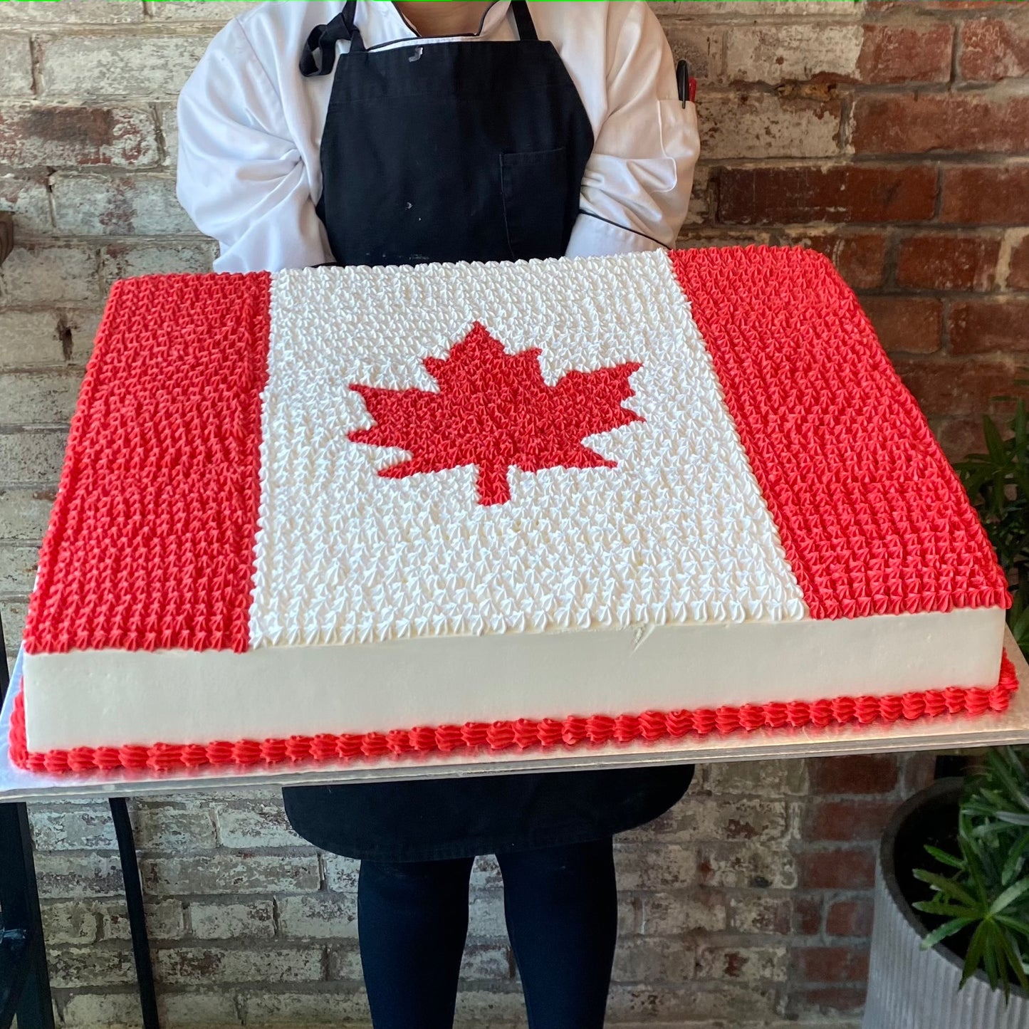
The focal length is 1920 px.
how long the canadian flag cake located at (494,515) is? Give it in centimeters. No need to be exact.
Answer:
61 centimeters.
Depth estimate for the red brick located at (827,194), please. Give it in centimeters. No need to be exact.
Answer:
191 centimeters.
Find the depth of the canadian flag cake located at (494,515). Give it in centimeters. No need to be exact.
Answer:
129 centimeters.
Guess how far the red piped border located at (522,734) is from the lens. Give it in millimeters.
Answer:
1268 millimeters.
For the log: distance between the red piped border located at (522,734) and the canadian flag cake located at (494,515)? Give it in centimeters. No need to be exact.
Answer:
15 centimeters.
